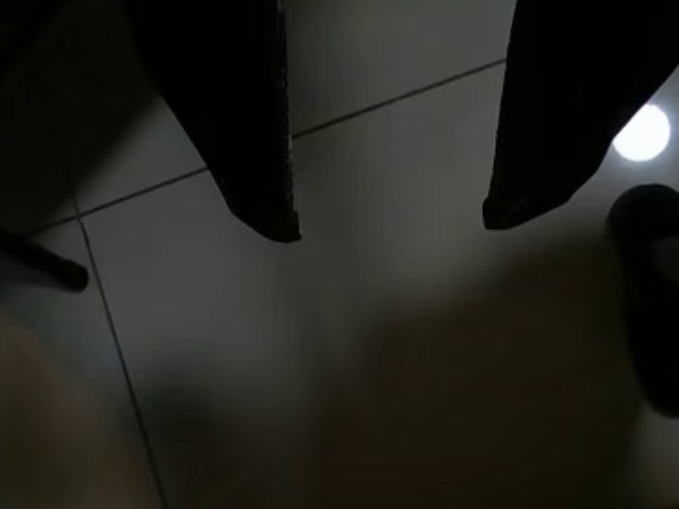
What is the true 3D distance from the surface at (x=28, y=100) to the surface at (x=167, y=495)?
38.1 centimeters.
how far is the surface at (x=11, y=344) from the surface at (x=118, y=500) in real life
17.2 centimeters.
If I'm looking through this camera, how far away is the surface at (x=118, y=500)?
62.4 centimeters.
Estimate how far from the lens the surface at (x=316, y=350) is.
60.7 centimeters.
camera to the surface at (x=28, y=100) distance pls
67.5 centimeters.
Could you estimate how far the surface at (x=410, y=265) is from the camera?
60.1 centimeters.
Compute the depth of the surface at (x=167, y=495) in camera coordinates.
61.8 centimeters.
